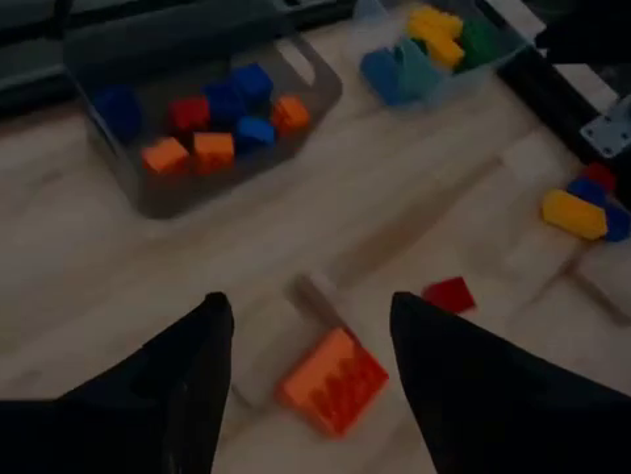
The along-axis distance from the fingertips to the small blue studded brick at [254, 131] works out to 28.5cm.
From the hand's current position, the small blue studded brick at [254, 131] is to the left.
